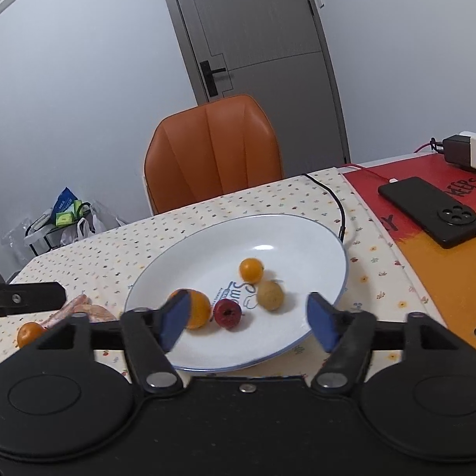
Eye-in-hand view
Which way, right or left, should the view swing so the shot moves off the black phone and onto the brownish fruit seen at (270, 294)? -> left
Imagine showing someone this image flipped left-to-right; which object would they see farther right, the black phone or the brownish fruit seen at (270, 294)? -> the brownish fruit
